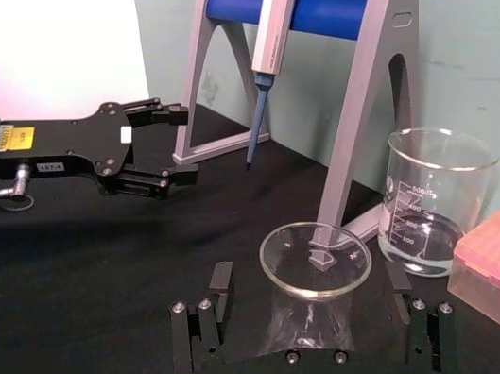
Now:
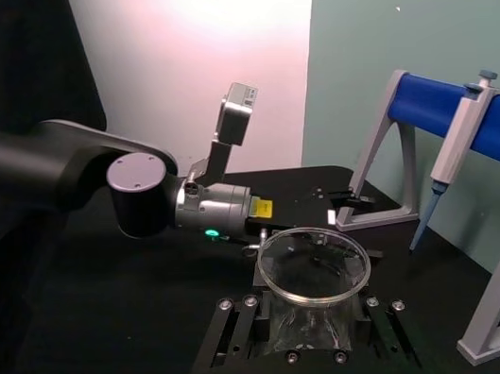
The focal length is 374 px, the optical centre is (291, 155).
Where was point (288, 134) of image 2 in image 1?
[127, 79]
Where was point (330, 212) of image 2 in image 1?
[124, 129]
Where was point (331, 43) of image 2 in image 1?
out of view
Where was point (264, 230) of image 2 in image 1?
[22, 168]
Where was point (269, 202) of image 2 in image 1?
[30, 129]
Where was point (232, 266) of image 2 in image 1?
[25, 233]
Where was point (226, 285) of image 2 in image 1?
[12, 258]
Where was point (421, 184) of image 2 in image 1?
[266, 100]
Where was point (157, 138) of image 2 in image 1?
out of view
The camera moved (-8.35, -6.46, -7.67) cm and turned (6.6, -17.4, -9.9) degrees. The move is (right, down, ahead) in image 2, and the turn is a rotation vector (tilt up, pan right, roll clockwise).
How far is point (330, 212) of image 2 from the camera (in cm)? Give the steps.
In image 1: (124, 129)
Lens distortion: small
Corrected for the turn = (124, 129) rotated by (-6.6, 17.4, 9.9) degrees = (250, 156)
Disparity in x = 250 - 330 = -80 px
Pixels from centre = 250 - 291 = -41 px
Depth = (focal length × move right - pixels from centre × move ahead) / disparity = (374 × (-8.35) - (-41) × (-7.67)) / (-80) = (-3122.9 - 314.47) / (-80) = -3437.37 / (-80) = 43.0 cm
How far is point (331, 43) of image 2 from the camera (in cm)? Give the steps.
In image 1: out of view, so can't triangulate
Estimated depth ≈ 97.7 cm
